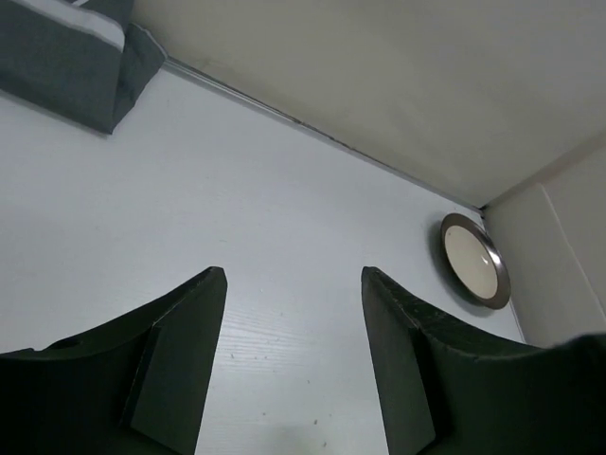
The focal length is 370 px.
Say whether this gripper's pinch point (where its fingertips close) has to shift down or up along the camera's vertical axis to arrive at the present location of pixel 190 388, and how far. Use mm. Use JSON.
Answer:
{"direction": "down", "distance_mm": 28}

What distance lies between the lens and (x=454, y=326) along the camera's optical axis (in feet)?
0.28

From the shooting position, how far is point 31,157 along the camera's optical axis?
0.40m

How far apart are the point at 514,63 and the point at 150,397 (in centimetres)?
77.2

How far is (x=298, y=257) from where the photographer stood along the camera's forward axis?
1.766ft

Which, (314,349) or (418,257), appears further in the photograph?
(418,257)

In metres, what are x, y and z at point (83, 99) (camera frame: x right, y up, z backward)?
(-0.258, 0.156, -0.427)

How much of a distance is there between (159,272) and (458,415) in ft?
1.32

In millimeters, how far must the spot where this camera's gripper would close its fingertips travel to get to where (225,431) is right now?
310

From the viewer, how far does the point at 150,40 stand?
0.53m

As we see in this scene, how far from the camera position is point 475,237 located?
0.86m

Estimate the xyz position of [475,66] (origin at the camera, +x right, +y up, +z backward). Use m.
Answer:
(0.300, 0.292, -0.647)

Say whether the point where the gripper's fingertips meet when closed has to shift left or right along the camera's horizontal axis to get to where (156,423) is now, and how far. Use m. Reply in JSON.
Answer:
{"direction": "left", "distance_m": 0.027}

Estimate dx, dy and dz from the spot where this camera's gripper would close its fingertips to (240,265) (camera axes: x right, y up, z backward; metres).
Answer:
(-0.078, -0.026, -0.330)

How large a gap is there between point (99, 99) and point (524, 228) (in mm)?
949

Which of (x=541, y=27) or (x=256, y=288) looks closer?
(x=256, y=288)

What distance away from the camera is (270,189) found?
0.57 metres

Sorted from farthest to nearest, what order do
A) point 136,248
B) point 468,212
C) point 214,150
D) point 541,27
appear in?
1. point 468,212
2. point 541,27
3. point 214,150
4. point 136,248

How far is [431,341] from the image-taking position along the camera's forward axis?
0.07 metres

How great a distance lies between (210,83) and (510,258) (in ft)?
2.67

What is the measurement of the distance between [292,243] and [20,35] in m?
0.40

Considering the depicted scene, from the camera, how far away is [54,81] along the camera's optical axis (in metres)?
0.41

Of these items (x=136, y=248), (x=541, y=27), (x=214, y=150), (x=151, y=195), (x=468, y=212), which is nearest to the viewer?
(x=136, y=248)

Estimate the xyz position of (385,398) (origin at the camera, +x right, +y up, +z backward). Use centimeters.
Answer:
(2.3, -4.8, -10.7)

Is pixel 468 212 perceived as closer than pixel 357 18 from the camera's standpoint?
No

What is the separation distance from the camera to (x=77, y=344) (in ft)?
0.23

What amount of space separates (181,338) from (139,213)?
1.238 ft
